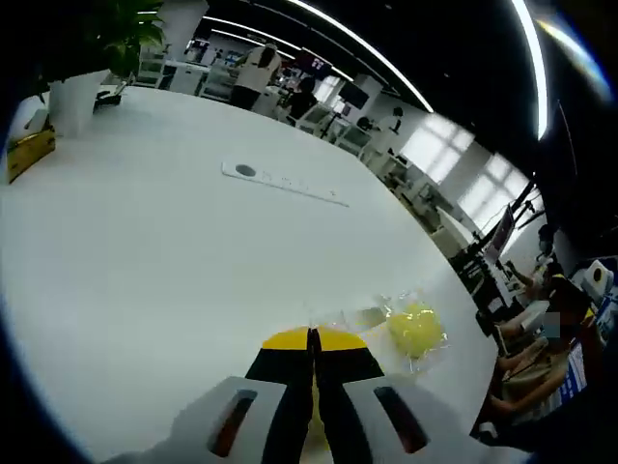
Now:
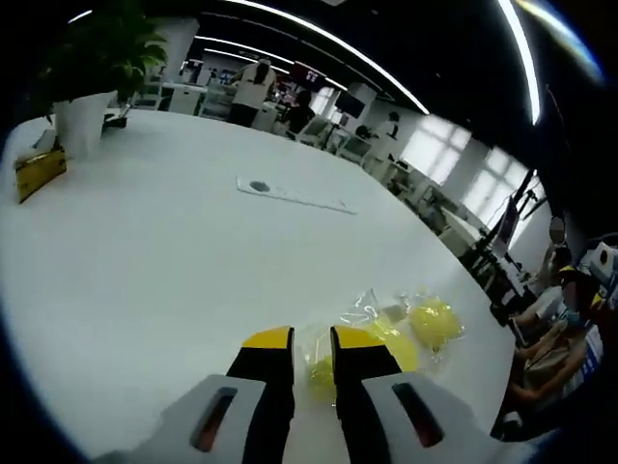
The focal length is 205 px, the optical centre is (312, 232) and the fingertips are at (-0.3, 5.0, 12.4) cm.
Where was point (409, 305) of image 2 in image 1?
[390, 308]
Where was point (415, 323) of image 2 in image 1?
[395, 329]
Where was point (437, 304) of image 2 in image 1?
[421, 310]
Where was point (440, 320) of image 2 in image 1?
[422, 328]
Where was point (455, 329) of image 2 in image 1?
[437, 338]
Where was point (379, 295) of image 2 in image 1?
[359, 296]
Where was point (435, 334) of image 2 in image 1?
[416, 343]
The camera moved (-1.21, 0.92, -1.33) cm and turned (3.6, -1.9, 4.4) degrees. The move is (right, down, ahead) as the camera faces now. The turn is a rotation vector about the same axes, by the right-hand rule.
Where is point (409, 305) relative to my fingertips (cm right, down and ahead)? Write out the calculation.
Same point in image 1: (390, 308)
Lens distortion: too large to triangulate
Estimated depth ≈ 28.9 cm
Right of the camera ≈ 15.6 cm
Down from the camera ≈ 11.7 cm
Offset = (right, down, depth) − fingertips = (15.6, 11.7, 28.9) − (-0.3, 5.0, 12.4) = (15.9, 6.7, 16.5) cm
Between the fingers? no
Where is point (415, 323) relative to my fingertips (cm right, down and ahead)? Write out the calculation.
Same point in image 1: (395, 329)
Lens distortion: too large to triangulate
Estimated depth ≈ 24.0 cm
Right of the camera ≈ 14.4 cm
Down from the camera ≈ 12.7 cm
Offset = (right, down, depth) − fingertips = (14.4, 12.7, 24.0) − (-0.3, 5.0, 12.4) = (14.7, 7.7, 11.6) cm
Between the fingers? no
